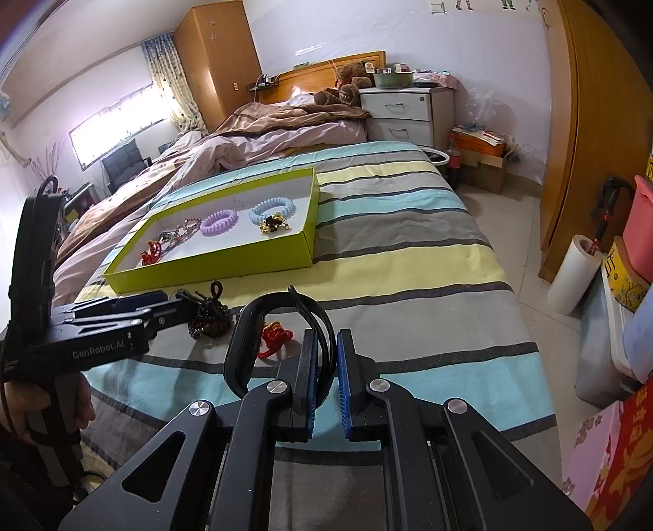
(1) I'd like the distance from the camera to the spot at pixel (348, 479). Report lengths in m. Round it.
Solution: 0.09
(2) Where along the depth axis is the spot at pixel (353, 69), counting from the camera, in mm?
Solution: 1149
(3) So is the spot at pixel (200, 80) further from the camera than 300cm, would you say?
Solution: No.
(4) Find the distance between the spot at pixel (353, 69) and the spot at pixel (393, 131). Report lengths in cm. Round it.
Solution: 55
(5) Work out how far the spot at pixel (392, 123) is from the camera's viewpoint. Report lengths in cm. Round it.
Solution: 108
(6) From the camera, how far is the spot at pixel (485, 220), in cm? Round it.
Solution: 99
